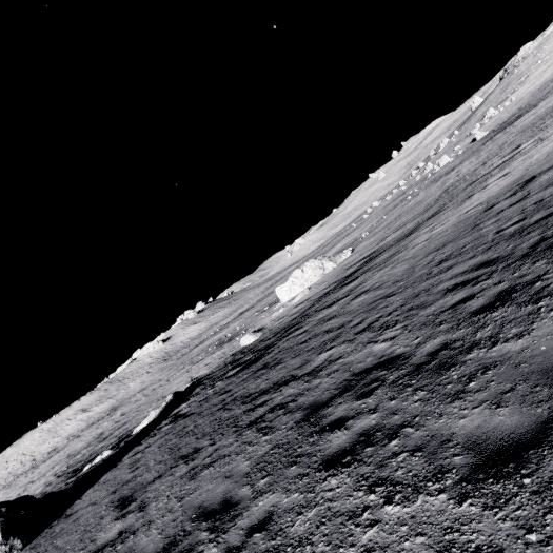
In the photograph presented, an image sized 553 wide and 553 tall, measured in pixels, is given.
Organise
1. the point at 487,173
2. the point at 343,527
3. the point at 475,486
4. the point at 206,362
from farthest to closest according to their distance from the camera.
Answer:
the point at 206,362 → the point at 487,173 → the point at 343,527 → the point at 475,486

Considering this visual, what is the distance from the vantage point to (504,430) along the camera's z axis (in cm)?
337

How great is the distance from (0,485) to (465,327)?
77880 millimetres

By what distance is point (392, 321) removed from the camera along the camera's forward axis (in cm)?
915

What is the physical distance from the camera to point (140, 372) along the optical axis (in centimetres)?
7587

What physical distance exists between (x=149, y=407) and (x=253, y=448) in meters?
29.4

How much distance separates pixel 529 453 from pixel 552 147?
65.5 ft

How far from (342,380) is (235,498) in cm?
332

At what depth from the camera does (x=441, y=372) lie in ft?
17.2

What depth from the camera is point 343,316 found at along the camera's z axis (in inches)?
534

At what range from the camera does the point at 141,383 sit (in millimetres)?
62711

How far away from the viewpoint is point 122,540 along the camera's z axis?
249 inches

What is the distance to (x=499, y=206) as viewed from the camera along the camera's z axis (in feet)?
44.6

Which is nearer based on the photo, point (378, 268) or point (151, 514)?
point (151, 514)

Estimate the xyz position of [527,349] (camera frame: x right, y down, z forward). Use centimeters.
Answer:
(337, 99, 448)

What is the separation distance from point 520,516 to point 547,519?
17 cm

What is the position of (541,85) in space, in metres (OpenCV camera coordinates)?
(40.60, -28.88, 53.82)

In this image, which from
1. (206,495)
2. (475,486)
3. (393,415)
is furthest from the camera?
(206,495)

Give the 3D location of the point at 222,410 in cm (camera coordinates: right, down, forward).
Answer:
(-189, 473, 1153)

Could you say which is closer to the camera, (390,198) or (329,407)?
(329,407)

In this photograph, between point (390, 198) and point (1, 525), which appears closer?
point (1, 525)

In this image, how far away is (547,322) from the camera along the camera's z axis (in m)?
4.76

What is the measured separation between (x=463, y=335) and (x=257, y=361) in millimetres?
11602
